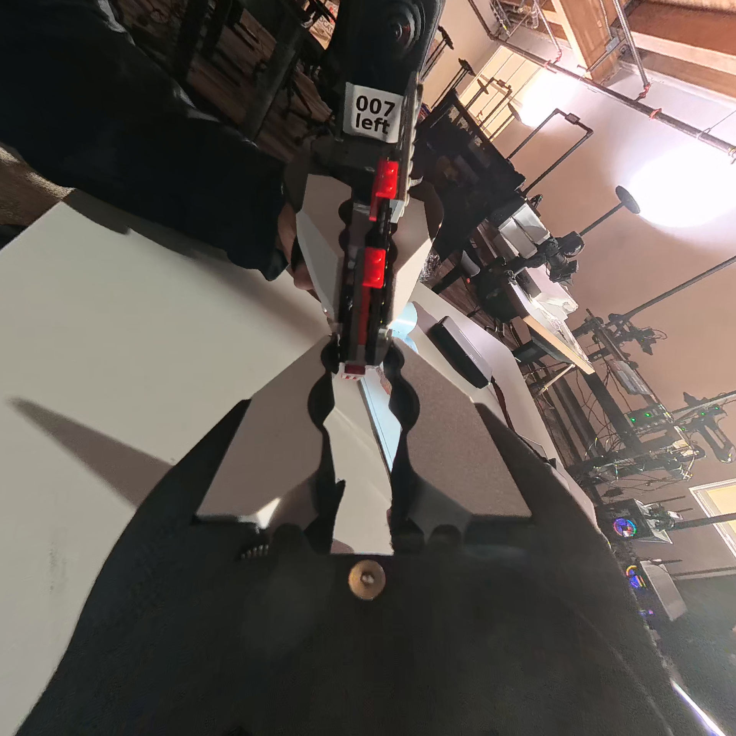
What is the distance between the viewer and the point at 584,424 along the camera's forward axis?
2849 millimetres

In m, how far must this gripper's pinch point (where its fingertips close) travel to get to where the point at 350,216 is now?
0.072

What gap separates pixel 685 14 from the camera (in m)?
3.552

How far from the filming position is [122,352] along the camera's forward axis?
0.190 metres

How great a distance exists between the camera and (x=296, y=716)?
0.038m

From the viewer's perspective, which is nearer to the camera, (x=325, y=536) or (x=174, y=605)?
(x=174, y=605)

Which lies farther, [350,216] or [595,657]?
[350,216]

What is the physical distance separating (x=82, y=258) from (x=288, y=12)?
161.6cm

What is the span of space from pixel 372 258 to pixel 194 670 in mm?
118

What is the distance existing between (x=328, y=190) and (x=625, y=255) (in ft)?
15.856

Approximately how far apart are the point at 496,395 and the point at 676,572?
3306 millimetres

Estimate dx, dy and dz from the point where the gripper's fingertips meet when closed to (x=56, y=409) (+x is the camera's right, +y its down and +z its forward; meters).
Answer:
(-0.157, 0.036, 0.004)

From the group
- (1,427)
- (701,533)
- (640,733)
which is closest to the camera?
(640,733)

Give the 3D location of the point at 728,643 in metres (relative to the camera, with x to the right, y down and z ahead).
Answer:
(1.474, 1.126, 1.262)

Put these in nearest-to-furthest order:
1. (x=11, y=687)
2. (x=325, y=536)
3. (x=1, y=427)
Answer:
(x=11, y=687), (x=1, y=427), (x=325, y=536)

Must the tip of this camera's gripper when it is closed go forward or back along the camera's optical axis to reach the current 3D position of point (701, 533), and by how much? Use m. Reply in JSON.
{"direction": "forward", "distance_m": 2.372}

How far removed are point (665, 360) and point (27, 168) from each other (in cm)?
455.8

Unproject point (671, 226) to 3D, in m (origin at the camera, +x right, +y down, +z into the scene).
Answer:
(3.365, -1.573, 3.429)

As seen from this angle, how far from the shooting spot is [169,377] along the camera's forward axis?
201mm

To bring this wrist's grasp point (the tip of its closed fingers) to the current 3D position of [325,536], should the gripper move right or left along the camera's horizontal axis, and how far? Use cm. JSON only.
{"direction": "left", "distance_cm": 2.8}

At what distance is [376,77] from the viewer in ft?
0.581

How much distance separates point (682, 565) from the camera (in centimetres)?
246.5

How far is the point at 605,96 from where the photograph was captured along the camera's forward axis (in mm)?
4455

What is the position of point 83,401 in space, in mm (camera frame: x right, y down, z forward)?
(-152, 18, 166)

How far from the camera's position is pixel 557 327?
56.43 inches

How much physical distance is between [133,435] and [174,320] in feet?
0.292

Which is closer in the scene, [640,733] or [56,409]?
[640,733]
